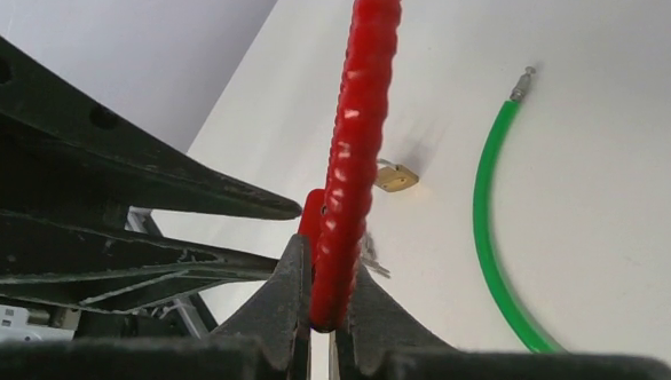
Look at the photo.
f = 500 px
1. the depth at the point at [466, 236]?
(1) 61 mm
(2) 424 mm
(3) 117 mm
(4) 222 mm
2
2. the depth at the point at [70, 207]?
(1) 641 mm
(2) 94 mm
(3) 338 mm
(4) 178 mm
4
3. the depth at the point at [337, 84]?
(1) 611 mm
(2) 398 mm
1
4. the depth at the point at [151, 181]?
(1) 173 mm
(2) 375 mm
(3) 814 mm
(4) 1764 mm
1
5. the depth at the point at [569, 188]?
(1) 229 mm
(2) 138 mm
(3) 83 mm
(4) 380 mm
4
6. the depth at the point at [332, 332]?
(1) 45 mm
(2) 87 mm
2
